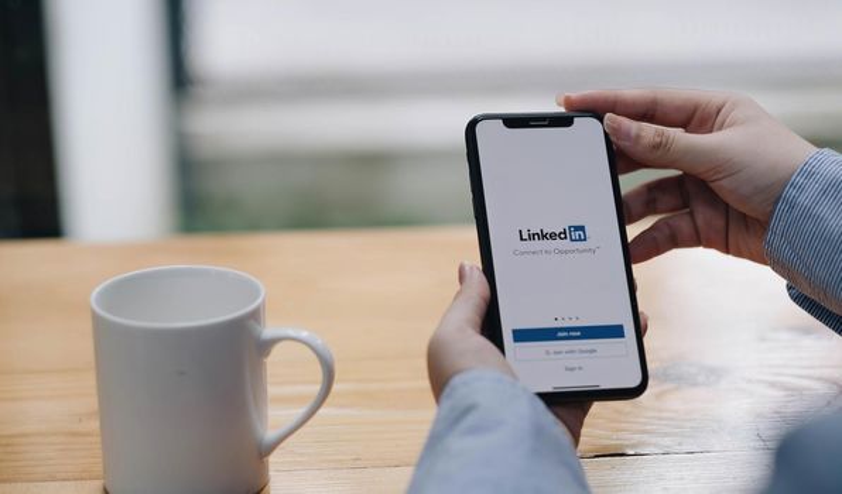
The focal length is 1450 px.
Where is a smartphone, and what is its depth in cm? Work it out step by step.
Location: (555, 254)
Endpoints: (524, 113), (589, 398)
Apparent size = √((589 - 524)² + (398 - 113)²) = 292 px
Physical size ≈ 14.7 cm
Distance from the camera = focal length · physical size / apparent size = 1450 · 14.7 / 292 = 73.0 cm
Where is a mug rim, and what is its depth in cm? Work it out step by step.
Location: (175, 323)
Endpoints: (91, 302), (264, 294)
Apparent size = √((264 - 91)² + (302 - 294)²) = 173 px
Physical size ≈ 7.7 cm
Distance from the camera = focal length · physical size / apparent size = 1450 · 7.7 / 173 = 64.5 cm
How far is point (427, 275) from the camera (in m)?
0.927
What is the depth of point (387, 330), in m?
0.843
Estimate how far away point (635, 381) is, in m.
0.719
